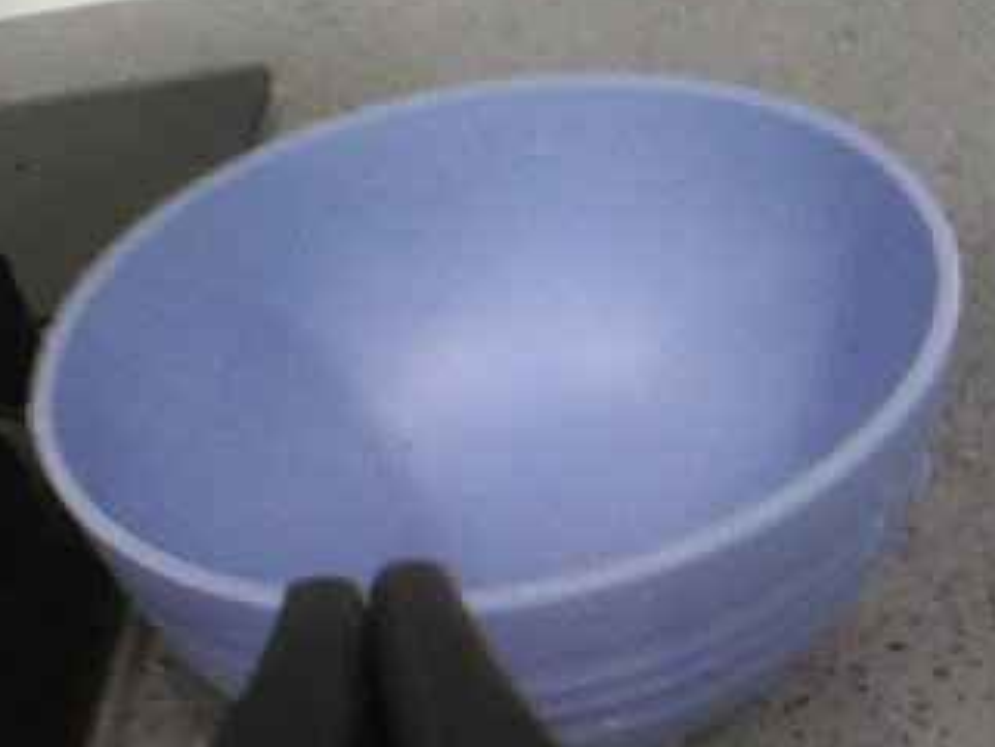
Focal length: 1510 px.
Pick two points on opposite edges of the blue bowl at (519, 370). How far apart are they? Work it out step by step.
True span ≈ 14.5 cm
Opposite edges: (60, 310), (925, 475)
Span in the image = sqrt((925 - 60)^2 + (475 - 310)^2) = 881 px
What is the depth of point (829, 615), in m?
0.21
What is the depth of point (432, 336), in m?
0.32
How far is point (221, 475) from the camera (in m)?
0.28
